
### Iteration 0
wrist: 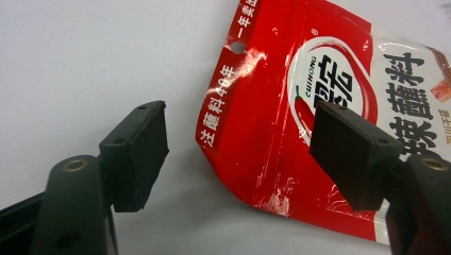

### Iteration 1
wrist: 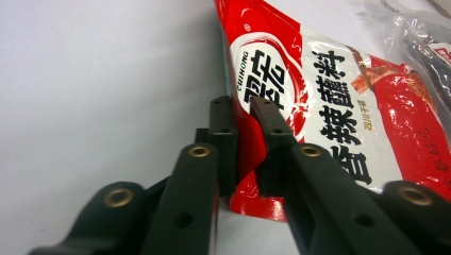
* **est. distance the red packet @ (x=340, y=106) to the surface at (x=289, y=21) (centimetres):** 7.9
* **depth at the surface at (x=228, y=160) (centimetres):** 8.4
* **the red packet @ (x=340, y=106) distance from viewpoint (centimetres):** 15.7
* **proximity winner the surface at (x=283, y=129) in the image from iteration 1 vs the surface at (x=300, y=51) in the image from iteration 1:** surface at (x=283, y=129) in the image from iteration 1
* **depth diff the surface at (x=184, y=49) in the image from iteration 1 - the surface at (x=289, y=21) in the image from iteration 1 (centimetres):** -3.7
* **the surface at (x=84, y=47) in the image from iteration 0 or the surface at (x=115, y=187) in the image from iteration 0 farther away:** surface at (x=84, y=47) in the image from iteration 0
